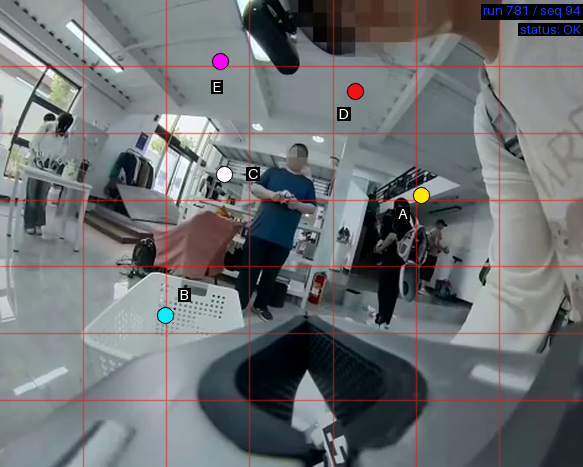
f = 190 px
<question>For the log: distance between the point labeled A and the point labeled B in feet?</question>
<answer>About 18.5 ft.</answer>
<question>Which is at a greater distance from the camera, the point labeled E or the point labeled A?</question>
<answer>The point labeled A.</answer>
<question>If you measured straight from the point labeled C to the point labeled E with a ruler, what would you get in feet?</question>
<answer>About 5.4 ft.</answer>
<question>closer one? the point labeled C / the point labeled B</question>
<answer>The point labeled B.</answer>
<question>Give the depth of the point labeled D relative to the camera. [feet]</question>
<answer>About 6.5 ft.</answer>
